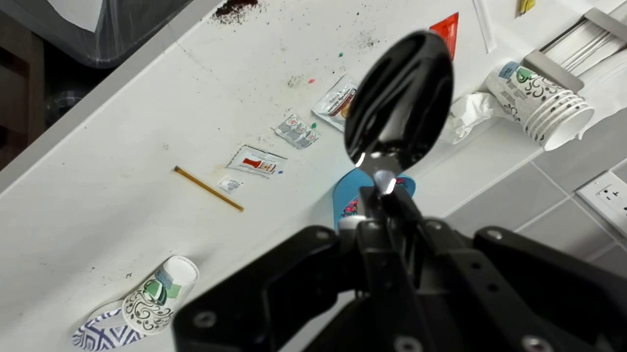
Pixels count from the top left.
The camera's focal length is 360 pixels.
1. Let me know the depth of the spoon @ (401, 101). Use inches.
About 6 inches from the camera.
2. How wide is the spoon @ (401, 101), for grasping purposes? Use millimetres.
Probably around 60 millimetres.
